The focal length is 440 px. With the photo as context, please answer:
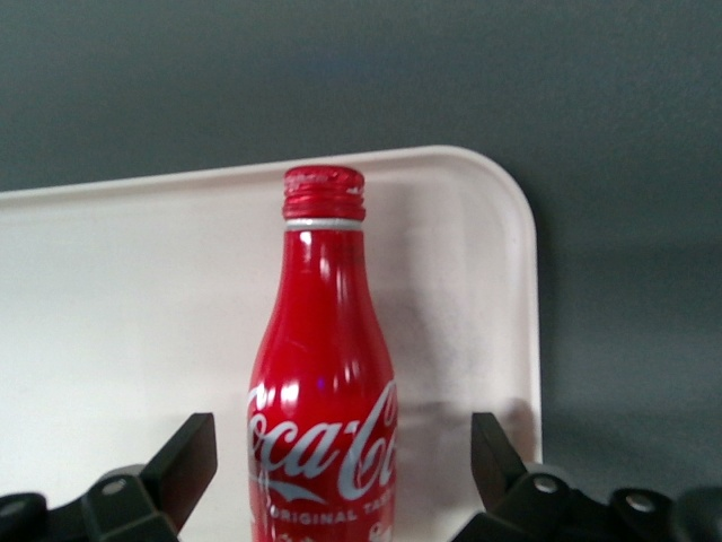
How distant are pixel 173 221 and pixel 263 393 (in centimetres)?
10.3

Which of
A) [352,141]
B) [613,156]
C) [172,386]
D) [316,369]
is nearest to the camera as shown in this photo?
[316,369]

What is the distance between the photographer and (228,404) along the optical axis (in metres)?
0.195

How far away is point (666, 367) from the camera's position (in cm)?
15.6

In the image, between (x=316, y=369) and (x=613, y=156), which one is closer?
(x=316, y=369)

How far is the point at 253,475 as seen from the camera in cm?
14.3

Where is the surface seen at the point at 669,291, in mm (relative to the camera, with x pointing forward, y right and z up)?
(155, 109, -7)

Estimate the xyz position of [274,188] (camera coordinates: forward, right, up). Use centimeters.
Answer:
(18.7, -3.9, 3.6)

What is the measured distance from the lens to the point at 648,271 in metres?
0.156

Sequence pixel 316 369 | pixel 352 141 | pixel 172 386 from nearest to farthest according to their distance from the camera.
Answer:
pixel 316 369
pixel 352 141
pixel 172 386

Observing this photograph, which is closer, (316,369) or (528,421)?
(316,369)

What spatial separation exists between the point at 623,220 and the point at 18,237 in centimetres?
28.0

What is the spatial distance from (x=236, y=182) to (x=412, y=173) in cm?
7.8

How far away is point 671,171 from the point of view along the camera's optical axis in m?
0.154

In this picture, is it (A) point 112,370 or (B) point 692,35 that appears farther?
(A) point 112,370

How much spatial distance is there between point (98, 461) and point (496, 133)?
239 millimetres

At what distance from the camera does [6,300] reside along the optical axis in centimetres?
22.4

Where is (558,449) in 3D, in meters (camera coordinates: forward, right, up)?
(0.165, 0.074, -0.068)

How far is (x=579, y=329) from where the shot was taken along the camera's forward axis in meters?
0.162

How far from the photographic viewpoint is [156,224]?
202 millimetres

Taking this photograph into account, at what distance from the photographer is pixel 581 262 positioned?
161 mm

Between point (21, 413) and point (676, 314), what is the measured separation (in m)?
0.303

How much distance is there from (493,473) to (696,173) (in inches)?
5.03
